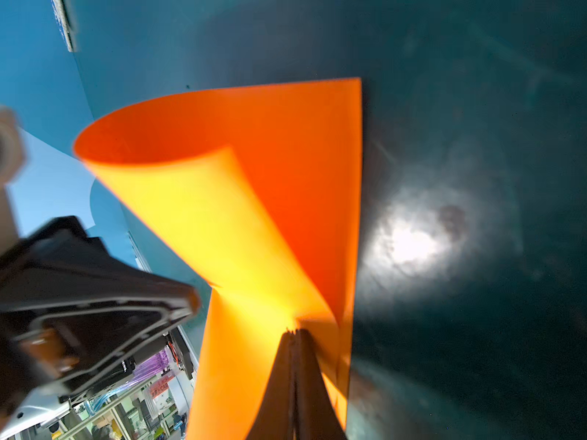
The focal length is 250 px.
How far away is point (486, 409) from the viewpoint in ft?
0.170

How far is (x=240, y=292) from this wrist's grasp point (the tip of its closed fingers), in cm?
3.4

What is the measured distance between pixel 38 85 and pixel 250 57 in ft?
2.075

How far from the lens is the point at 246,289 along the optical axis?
0.368 ft

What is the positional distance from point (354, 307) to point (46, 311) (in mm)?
136

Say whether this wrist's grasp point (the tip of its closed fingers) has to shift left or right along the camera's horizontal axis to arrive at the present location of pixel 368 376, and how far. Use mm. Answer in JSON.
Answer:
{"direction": "right", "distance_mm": 24}

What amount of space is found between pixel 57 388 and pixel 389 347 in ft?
0.525

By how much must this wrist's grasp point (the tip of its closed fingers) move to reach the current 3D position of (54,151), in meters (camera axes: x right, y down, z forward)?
(-0.496, -0.177, 0.400)

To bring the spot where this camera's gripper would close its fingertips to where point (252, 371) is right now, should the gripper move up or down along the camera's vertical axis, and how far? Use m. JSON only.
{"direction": "down", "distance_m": 0.023}

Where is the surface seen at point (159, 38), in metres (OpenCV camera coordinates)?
(-0.070, -0.089, 0.122)

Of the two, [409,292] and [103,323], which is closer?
[409,292]

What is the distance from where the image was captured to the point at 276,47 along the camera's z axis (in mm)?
62

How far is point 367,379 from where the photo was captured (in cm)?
7.8

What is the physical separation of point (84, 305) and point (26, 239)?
5.2 centimetres

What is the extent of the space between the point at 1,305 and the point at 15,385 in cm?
4.4

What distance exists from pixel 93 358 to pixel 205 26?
0.152 m

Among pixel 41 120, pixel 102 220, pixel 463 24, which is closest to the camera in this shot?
pixel 463 24

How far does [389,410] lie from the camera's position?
0.074 m

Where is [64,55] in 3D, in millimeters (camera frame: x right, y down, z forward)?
(-439, -295, 446)

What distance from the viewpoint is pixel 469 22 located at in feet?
0.111

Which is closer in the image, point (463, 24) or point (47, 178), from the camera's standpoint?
point (463, 24)

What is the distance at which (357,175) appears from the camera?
5.6 centimetres

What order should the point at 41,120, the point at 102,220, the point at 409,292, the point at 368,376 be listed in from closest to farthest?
1. the point at 409,292
2. the point at 368,376
3. the point at 41,120
4. the point at 102,220

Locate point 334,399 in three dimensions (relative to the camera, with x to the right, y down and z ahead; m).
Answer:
(0.014, 0.059, 0.091)

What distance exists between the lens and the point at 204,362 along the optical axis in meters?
0.150

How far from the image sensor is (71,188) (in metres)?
0.540

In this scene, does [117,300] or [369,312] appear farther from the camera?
[117,300]
